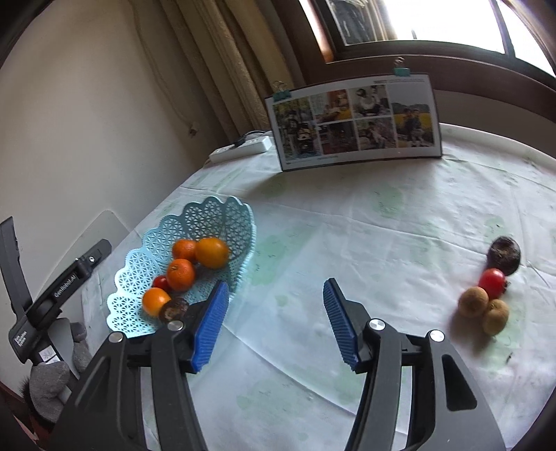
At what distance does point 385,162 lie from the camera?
301mm

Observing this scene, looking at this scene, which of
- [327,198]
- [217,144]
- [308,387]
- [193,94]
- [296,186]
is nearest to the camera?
[308,387]

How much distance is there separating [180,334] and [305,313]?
0.130 metres

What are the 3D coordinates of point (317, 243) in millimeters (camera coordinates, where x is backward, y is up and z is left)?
(-232, -16, -45)

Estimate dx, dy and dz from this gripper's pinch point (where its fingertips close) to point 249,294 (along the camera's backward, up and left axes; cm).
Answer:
(-8.3, -3.1, 2.9)

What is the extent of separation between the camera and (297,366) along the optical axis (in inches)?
5.60

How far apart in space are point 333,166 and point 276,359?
0.305m

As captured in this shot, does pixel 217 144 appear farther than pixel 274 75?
Yes

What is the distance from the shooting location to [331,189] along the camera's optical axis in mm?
297

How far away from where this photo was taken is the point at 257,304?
0.655 feet

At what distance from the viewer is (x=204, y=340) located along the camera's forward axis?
0.074 meters

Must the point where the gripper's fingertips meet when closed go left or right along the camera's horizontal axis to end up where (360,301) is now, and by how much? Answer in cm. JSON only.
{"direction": "right", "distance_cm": 7.1}

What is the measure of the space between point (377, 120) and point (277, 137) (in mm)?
178

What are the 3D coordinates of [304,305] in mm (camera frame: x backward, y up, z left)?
(-182, -69, -25)

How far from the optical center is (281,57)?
0.598 meters

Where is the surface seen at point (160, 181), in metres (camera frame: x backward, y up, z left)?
(-0.763, 0.190, 0.472)

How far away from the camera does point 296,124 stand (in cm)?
33.6

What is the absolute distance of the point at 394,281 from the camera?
164 mm

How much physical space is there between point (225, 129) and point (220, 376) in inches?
36.01

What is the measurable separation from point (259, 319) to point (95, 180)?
0.793 meters

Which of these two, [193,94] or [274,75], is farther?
[193,94]

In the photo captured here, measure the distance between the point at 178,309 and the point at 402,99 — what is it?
1.375 feet

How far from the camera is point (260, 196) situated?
0.350m

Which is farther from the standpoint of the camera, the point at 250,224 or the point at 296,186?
the point at 296,186

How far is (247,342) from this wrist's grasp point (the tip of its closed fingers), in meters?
0.083

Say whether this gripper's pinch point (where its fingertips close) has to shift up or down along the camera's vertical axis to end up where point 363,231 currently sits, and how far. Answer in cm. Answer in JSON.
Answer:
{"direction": "up", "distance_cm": 3.3}

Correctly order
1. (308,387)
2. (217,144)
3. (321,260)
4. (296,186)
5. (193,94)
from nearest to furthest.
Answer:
(308,387), (321,260), (296,186), (193,94), (217,144)
